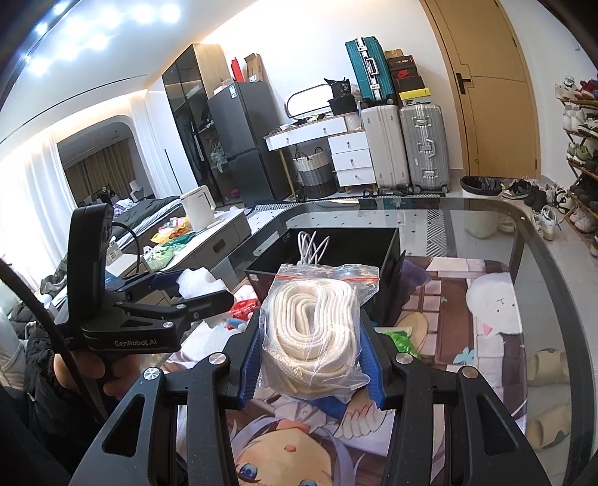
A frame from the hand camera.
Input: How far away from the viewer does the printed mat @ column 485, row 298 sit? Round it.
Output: Around 0.23 m.
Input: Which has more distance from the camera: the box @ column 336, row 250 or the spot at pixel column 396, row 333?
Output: The box @ column 336, row 250.
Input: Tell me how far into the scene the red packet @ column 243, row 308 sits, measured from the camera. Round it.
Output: Around 0.31 m.
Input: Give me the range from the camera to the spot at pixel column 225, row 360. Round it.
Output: Around 0.07 m.
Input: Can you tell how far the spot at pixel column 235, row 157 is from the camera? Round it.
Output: Around 2.31 m.
